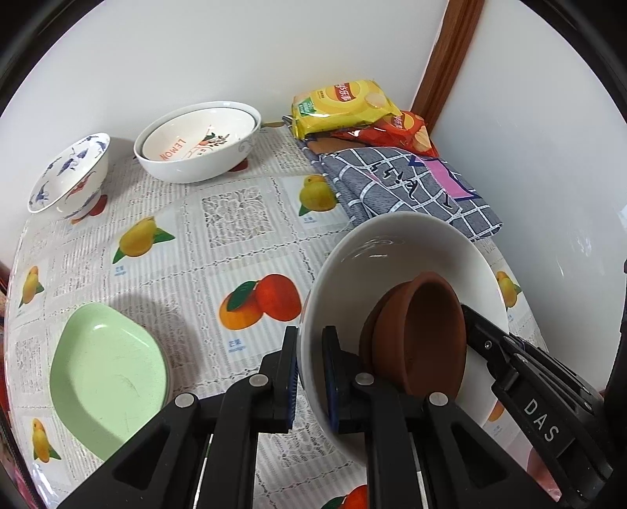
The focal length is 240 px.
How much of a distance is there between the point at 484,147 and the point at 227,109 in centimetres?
54.5

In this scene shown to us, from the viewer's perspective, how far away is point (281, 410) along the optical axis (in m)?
0.066

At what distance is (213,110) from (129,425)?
18.34 inches

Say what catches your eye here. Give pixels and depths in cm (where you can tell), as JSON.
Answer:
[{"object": "big white bowl", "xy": [196, 145], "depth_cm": 33.4}, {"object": "green plate", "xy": [106, 376]}, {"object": "chip bags", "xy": [345, 106], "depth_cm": 32.7}, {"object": "blue-patterned bowl", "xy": [71, 172]}, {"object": "table", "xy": [235, 243], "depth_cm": 26.7}]

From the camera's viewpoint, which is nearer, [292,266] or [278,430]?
[278,430]

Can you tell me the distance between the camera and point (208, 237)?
0.871ft

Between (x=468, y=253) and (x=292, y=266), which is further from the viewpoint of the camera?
(x=292, y=266)

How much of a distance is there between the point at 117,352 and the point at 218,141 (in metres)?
0.346

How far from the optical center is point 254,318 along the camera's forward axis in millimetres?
231

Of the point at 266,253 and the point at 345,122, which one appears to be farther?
the point at 345,122

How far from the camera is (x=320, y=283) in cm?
8.9

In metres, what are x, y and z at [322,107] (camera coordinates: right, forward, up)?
(0.021, 0.333, 0.274)

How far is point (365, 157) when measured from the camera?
31.7 cm

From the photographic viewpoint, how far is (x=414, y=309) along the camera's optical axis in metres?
0.118

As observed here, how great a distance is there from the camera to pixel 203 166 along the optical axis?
0.257m

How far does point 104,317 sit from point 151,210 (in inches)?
6.54

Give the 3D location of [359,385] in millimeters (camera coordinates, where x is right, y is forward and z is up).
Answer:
(17, 73, -37)

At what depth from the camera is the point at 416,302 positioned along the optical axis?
4.56 inches
